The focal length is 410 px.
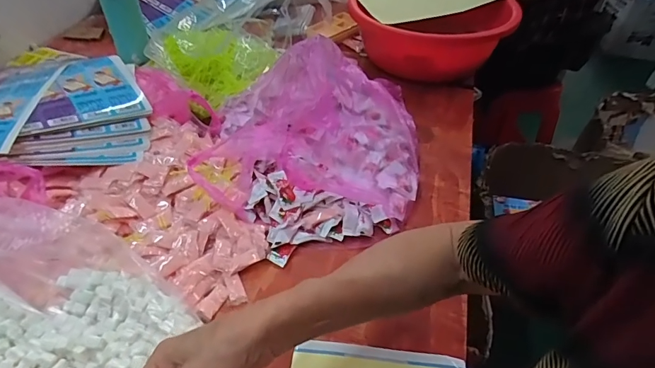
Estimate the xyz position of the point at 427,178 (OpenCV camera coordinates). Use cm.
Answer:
(15.2, -0.8, 62.3)

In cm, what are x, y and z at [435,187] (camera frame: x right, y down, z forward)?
(16.0, 0.6, 61.0)

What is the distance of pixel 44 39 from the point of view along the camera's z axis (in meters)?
0.907

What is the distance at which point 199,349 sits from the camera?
0.937 ft

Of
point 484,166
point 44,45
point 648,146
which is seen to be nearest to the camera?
point 44,45

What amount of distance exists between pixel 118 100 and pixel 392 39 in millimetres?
467

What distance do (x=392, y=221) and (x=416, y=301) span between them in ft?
0.589

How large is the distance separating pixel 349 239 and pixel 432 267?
0.177 metres

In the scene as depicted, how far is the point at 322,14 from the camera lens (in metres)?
1.050

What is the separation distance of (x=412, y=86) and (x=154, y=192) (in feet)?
1.702

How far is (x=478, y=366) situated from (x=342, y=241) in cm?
64.4

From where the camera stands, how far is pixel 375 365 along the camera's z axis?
0.413 m

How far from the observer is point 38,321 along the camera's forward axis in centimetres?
41.8

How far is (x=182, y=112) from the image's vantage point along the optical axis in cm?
63.4

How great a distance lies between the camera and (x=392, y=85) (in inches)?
29.11

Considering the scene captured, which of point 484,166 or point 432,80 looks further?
point 484,166

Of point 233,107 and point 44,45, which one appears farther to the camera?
point 44,45

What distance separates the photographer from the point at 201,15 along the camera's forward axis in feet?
3.239

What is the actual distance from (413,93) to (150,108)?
46.8 centimetres

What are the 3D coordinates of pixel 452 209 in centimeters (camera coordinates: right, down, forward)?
(17.5, 3.6, 57.8)

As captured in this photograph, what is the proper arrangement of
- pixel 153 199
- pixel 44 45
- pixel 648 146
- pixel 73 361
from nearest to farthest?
pixel 73 361
pixel 153 199
pixel 44 45
pixel 648 146

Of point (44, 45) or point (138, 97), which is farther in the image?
point (44, 45)

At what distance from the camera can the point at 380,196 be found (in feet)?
1.822
